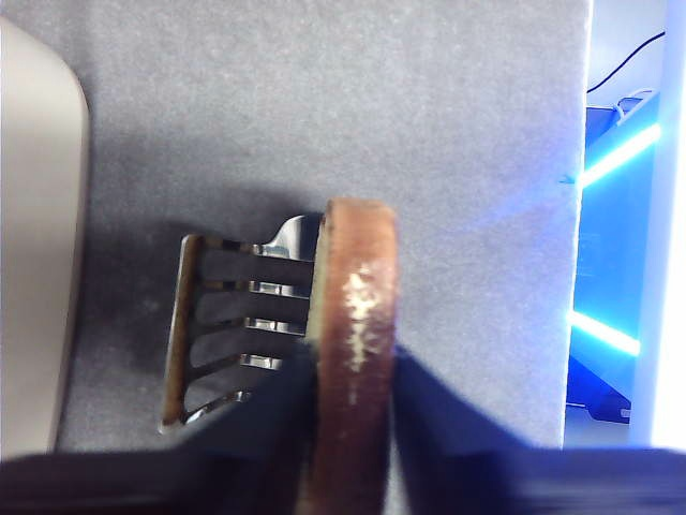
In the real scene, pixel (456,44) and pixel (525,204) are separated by 0.089 m, point to point.
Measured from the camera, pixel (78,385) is 0.259 m away.
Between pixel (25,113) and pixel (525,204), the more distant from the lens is pixel (525,204).
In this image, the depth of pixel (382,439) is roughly 0.091 m.
